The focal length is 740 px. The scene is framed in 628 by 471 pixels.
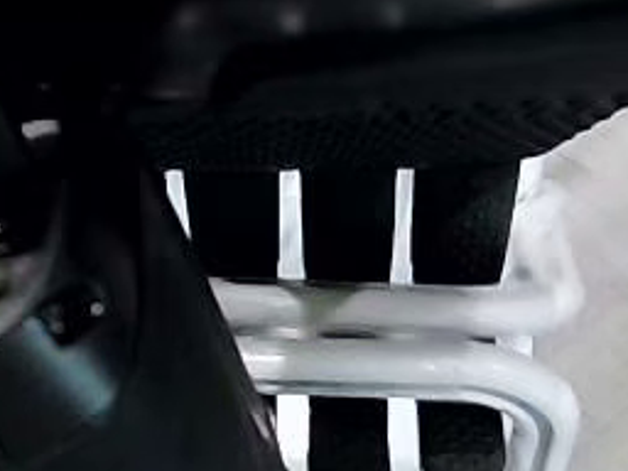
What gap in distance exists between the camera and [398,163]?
7.7cm

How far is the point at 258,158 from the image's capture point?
7.5 centimetres

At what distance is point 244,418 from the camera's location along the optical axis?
72 millimetres

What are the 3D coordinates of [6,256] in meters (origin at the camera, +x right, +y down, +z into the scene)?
(-0.024, 0.002, 0.059)

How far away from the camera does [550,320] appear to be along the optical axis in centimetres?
10.7

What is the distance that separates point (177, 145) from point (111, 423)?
2.6 cm

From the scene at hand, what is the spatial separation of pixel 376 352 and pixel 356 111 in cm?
4.7

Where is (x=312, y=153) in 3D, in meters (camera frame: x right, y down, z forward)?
(0.000, -0.008, 0.074)

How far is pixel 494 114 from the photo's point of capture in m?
0.068

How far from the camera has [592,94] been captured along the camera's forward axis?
65mm

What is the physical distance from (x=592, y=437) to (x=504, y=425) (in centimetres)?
56.9

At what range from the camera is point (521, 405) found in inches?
4.27

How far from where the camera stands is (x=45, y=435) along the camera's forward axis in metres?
0.058

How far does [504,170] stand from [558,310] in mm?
22

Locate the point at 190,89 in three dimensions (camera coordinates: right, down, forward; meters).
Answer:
(-0.009, -0.011, 0.060)

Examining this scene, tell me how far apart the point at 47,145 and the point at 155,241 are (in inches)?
0.45

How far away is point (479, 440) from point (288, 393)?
0.034 meters

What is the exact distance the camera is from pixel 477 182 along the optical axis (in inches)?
4.57
